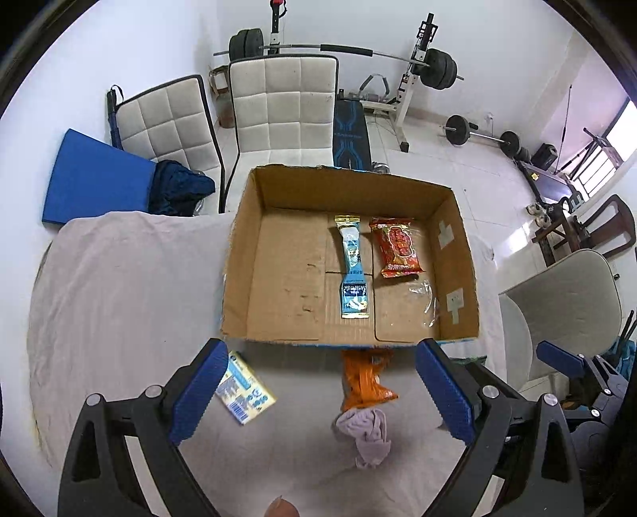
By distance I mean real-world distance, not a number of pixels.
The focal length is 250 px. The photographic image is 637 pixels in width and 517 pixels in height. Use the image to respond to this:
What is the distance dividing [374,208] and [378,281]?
131mm

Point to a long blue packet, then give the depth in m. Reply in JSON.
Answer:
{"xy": [353, 271], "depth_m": 0.381}

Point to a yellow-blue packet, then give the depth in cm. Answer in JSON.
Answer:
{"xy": [245, 394], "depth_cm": 28.7}

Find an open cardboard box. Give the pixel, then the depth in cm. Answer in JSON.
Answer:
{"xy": [239, 255], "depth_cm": 31.8}

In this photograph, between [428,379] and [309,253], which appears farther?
[309,253]

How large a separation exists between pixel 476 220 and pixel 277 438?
5.458 ft

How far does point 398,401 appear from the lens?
1.074ft

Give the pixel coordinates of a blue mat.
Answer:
(96,179)

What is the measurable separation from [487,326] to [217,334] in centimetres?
48.5

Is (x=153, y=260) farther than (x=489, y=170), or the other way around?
(x=489, y=170)

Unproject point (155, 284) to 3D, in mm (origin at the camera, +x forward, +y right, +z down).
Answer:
(368, -297, 24)

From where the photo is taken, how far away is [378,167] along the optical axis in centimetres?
133.9

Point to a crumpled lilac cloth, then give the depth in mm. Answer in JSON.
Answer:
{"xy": [368, 436], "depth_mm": 279}

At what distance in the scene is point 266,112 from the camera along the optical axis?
0.767 meters

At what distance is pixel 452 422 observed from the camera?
6.6 cm

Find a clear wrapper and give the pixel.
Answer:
[424,304]

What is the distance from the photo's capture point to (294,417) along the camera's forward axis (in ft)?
1.021

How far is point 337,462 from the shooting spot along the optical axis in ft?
0.935

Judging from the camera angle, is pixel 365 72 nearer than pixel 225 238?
No

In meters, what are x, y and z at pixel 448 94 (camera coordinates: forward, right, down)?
(1.504, 1.128, -1.547)

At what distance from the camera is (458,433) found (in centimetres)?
6.1

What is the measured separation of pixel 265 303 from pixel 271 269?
0.056 meters

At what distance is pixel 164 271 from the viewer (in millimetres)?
378
